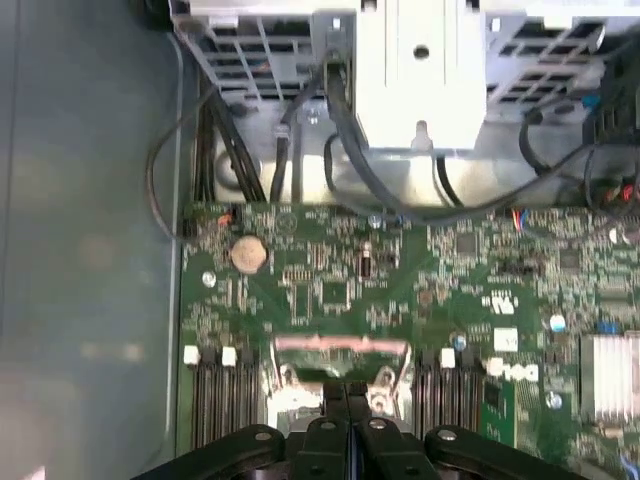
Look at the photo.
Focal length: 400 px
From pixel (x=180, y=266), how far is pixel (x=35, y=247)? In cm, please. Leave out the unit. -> 11.1
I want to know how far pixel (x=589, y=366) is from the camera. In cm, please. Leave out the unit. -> 21.2
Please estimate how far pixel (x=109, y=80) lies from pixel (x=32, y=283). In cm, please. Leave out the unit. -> 8.6
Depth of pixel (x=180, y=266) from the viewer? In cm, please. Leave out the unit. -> 22.8
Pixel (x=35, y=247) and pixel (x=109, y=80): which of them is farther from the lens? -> pixel (x=109, y=80)
